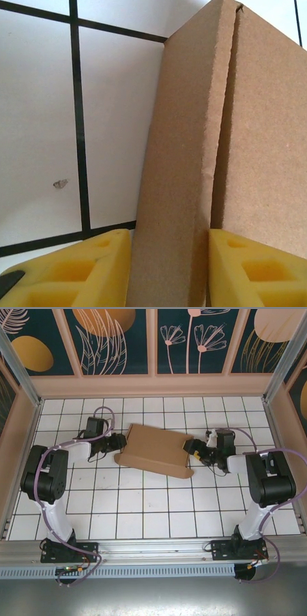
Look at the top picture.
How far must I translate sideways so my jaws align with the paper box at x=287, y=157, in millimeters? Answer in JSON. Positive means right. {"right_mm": 54}
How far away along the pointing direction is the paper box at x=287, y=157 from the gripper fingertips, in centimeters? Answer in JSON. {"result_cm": 3.6}
